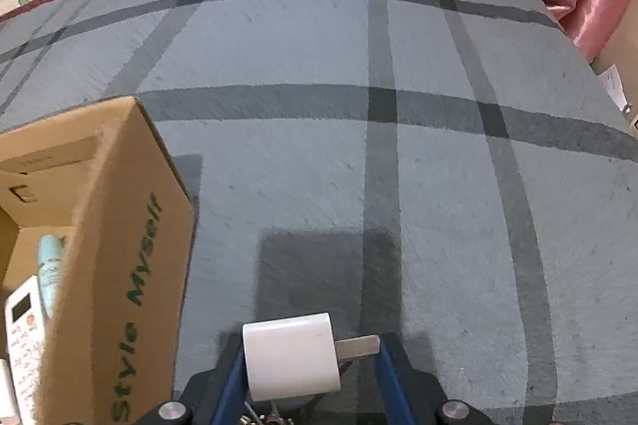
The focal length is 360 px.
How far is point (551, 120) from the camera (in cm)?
31.3
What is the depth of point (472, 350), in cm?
21.0
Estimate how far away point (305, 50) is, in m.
0.37
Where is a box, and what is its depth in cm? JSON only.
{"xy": [129, 277], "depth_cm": 16.3}
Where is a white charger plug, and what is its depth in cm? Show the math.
Location: (292, 356)
Opposite edges: (306, 315), (317, 394)
Apparent size = √((317 - 306)² + (394 - 315)²) = 80 px
Real size ≈ 2.6 cm
Depth = focal length × real size / apparent size = 360 × 2.6 / 80 = 11.7 cm
